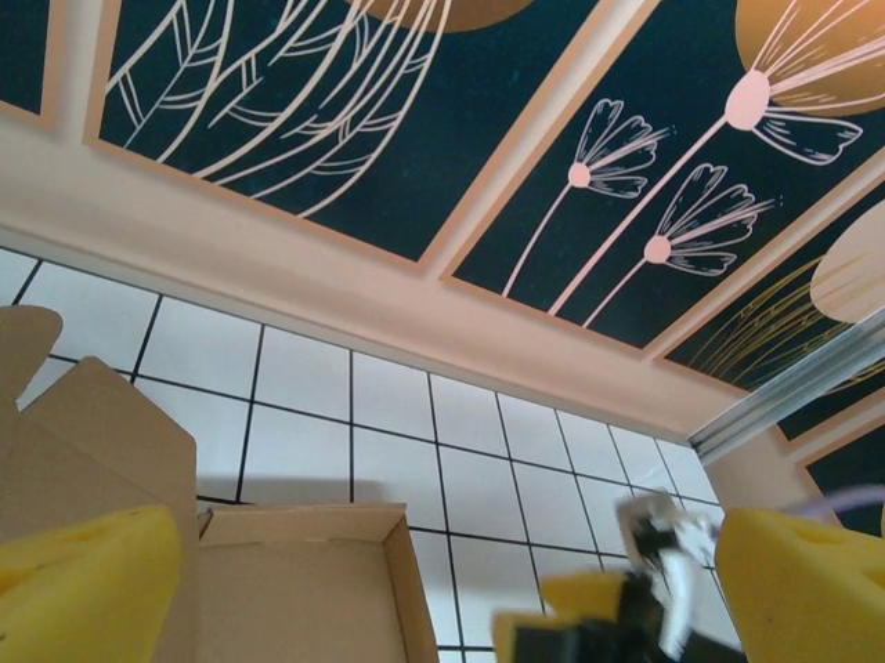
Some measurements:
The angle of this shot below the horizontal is 36°.
